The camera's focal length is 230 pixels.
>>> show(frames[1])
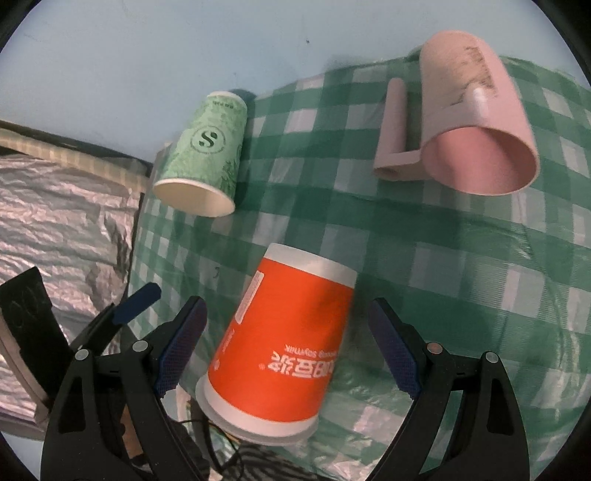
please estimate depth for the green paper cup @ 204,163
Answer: 183 mm
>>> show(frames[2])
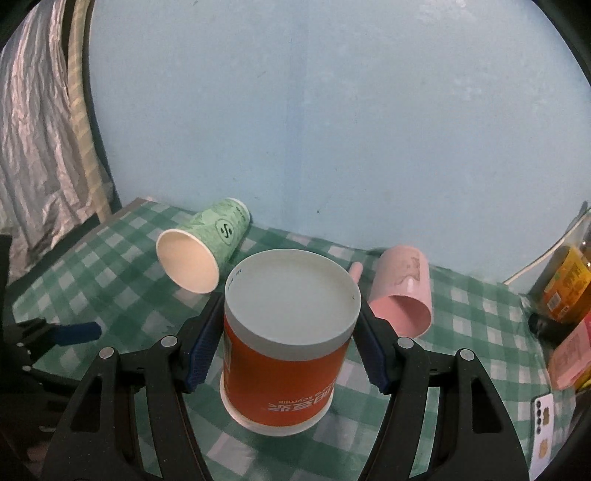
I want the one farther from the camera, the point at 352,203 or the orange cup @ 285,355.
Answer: the point at 352,203
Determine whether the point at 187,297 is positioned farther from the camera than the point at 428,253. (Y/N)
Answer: N
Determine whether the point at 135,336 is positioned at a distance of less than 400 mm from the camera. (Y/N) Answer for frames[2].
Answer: Y
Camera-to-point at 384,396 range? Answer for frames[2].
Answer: 168 mm
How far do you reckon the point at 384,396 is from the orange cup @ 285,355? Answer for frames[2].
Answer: 168 mm
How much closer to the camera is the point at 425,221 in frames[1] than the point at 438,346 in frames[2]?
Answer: 76 mm
